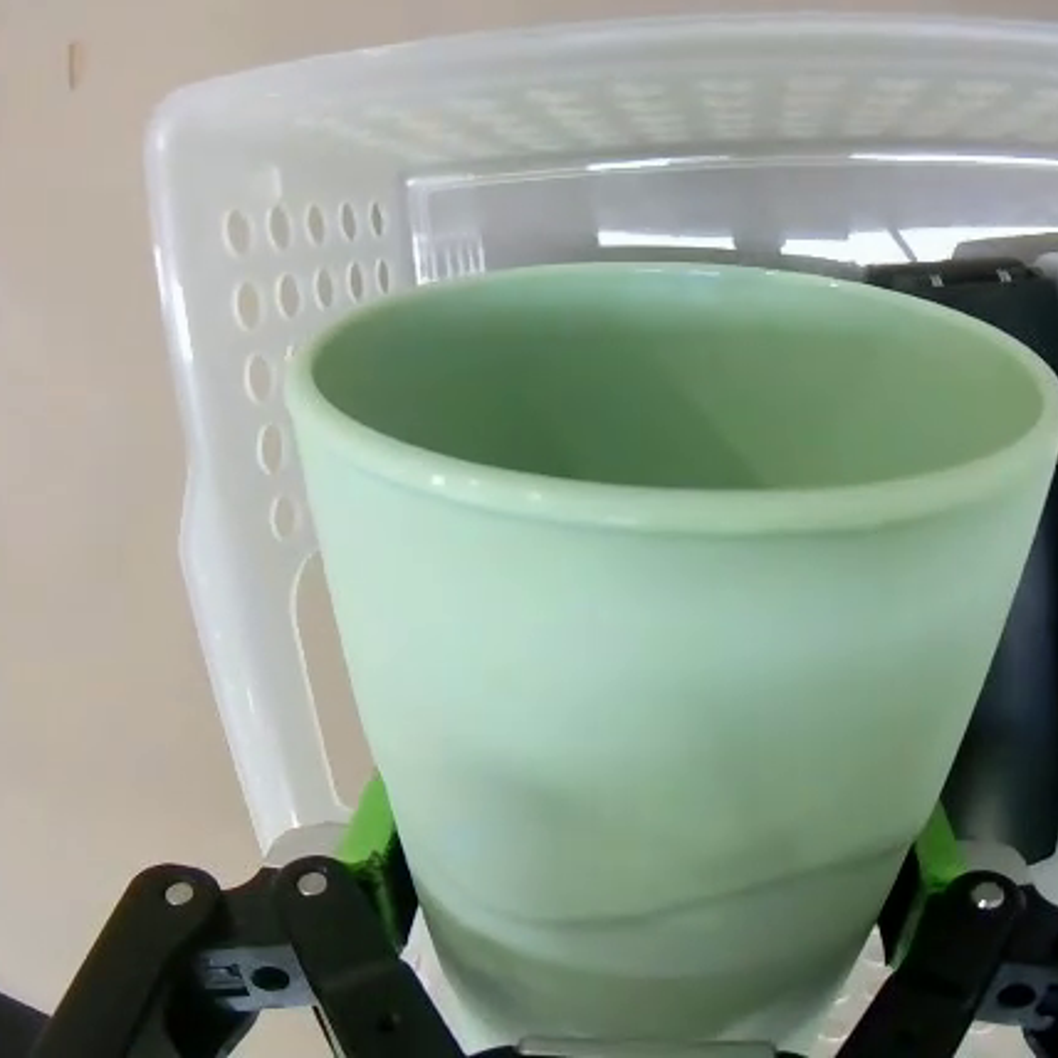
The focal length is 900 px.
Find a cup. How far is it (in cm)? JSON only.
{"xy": [676, 532], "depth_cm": 5.8}
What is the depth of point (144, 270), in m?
0.213
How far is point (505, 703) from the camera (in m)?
0.071
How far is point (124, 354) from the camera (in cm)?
22.4
